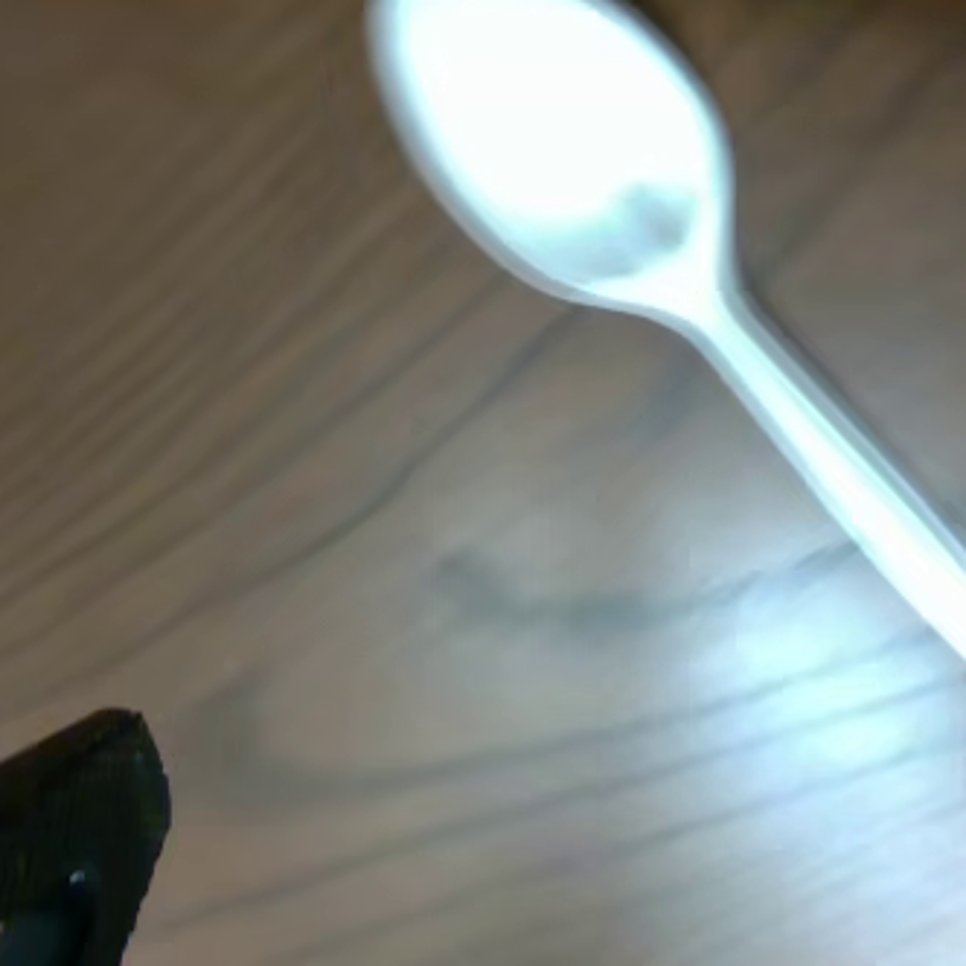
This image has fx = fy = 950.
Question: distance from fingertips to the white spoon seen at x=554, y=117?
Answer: 3.8 in.

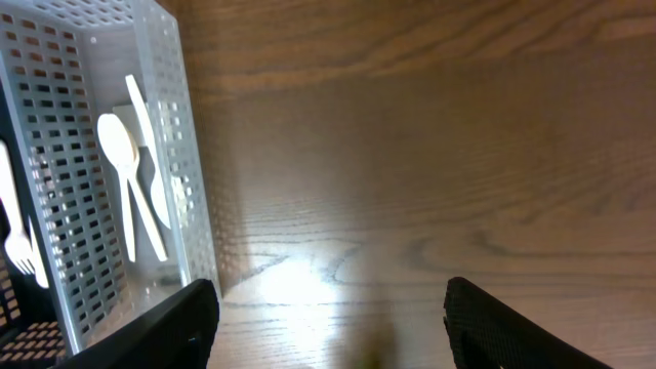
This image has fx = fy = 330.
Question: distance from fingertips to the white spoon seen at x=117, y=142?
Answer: 13.1 in.

